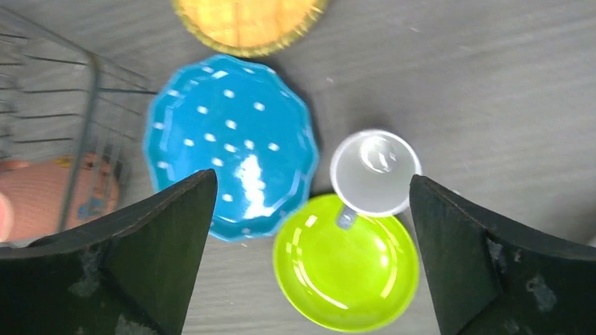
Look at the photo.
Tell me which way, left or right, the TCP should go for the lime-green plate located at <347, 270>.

Looks like right.

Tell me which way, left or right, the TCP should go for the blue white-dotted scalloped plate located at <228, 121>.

Looks like left.

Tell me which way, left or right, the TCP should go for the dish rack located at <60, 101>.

Looks like left.

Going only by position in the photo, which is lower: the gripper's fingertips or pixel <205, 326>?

Pixel <205, 326> is lower in the photo.

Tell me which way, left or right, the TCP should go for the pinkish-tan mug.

Looks like left.

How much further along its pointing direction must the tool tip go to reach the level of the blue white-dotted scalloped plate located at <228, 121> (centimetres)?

Roughly 17.6 centimeters.

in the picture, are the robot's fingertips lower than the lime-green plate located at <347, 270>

No.

